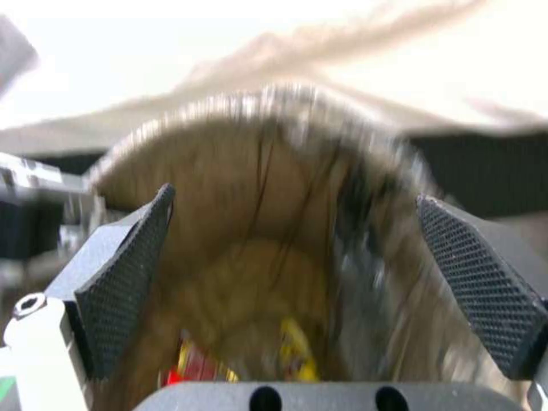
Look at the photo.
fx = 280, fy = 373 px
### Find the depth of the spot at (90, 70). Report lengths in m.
0.296

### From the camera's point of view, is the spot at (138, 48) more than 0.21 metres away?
yes

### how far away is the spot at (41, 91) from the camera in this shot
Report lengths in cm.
29.6

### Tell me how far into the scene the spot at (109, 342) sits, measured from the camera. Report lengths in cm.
7.7

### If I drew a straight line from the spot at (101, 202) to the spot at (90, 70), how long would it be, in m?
0.184

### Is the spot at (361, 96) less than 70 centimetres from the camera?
yes

